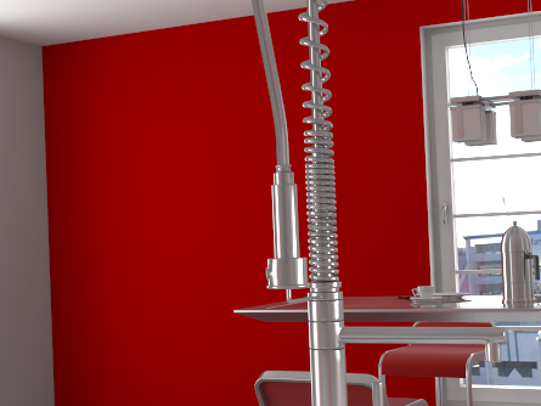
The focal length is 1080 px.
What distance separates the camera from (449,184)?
20.1 feet

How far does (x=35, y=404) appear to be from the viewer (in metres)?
6.75

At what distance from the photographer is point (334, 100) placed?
6271 mm

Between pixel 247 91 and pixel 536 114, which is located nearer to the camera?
pixel 536 114

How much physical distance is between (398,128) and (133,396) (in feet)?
7.69

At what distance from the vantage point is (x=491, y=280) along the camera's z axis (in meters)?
6.05

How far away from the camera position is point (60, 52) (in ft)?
22.9

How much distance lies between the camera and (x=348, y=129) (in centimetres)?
624

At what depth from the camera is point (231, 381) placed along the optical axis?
6478 millimetres

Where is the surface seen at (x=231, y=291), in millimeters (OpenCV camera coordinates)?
(-235, 530, 6490)

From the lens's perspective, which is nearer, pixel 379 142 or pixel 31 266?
pixel 379 142

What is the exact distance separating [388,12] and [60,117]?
2.24m

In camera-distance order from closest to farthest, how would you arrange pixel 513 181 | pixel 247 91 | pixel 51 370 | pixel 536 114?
pixel 536 114, pixel 513 181, pixel 247 91, pixel 51 370

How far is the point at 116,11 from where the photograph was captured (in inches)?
242

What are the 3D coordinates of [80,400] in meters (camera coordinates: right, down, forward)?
(-1.22, 1.28, 6.87)

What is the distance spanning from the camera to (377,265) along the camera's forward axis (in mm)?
6160

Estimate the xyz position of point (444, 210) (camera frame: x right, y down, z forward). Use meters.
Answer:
(0.95, 0.04, 6.09)

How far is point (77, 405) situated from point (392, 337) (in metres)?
5.92

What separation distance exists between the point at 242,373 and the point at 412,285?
116cm

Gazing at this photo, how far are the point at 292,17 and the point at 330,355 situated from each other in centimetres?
527

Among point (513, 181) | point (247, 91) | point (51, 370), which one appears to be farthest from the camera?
point (51, 370)

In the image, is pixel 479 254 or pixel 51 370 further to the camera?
pixel 51 370

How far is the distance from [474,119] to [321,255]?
272 cm
